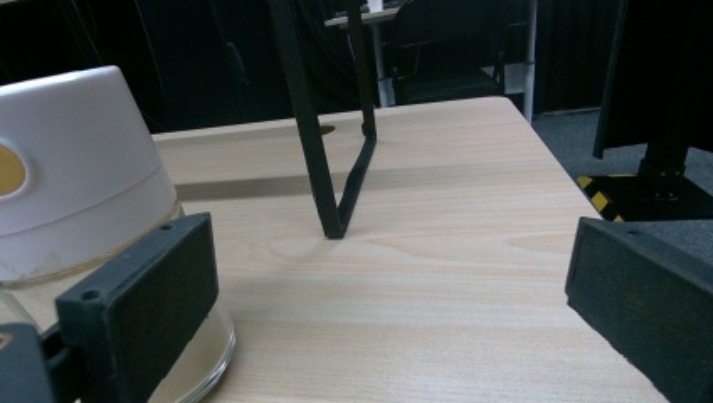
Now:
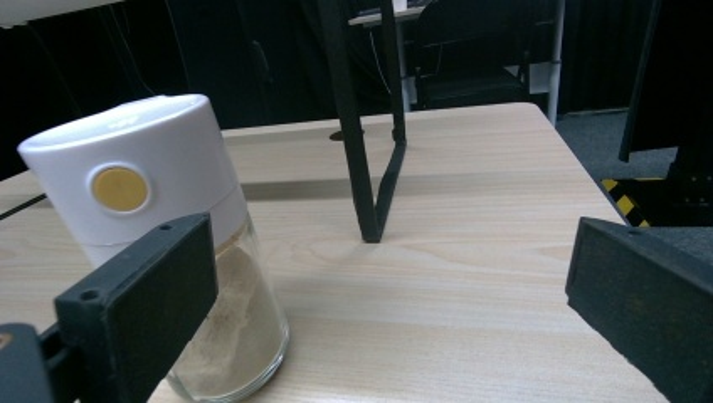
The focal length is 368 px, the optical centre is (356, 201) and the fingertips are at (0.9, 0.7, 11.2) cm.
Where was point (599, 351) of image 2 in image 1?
[570, 346]
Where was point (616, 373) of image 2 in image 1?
[588, 368]
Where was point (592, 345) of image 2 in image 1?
[563, 339]
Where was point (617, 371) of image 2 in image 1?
[589, 366]
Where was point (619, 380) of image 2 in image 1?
[591, 376]
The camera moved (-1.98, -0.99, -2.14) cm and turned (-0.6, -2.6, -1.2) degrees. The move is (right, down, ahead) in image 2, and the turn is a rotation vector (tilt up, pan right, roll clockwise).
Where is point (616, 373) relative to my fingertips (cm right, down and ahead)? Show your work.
Same point in image 1: (588, 368)
Lens distortion: small
With the camera's turn undone = (588, 368) rotated by (0.6, 2.6, 1.2) degrees = (607, 373)
Shift in x = 607 - 616 = -9 px, too small to triangulate
Estimated depth: about 20.3 cm
Right of the camera: about 14.5 cm
Down from the camera: about 9.6 cm
Offset = (right, down, depth) - fingertips = (14.5, 9.6, 20.3) - (0.9, 0.7, 11.2) = (13.6, 8.9, 9.1) cm
Between the fingers? no
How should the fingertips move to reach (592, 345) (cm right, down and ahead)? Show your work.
Same point in image 1: (563, 339)
Lens distortion: small, but the parallax is too slight for a reliable depth
Estimated depth: about 22.1 cm
Right of the camera: about 14.4 cm
Down from the camera: about 8.7 cm
Offset = (right, down, depth) - fingertips = (14.4, 8.7, 22.1) - (0.9, 0.7, 11.2) = (13.5, 8.0, 10.9) cm
Between the fingers? no
